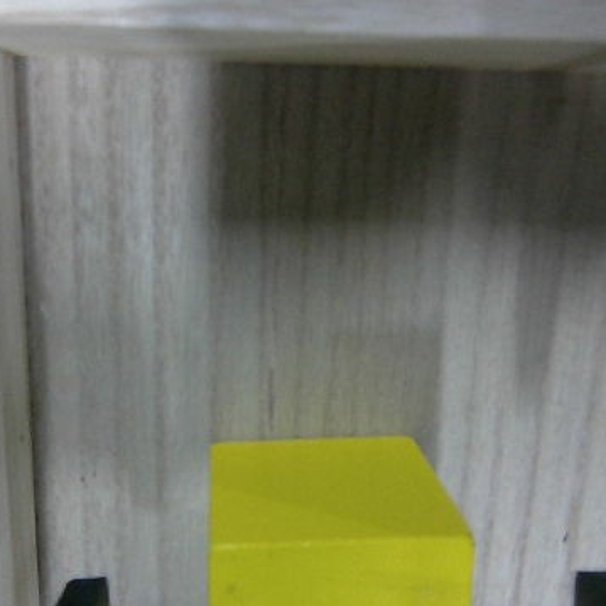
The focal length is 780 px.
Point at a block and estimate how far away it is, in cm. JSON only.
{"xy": [341, 562], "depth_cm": 14.9}
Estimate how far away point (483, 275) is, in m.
0.19
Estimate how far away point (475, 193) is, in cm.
18.4
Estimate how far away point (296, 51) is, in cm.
14.5
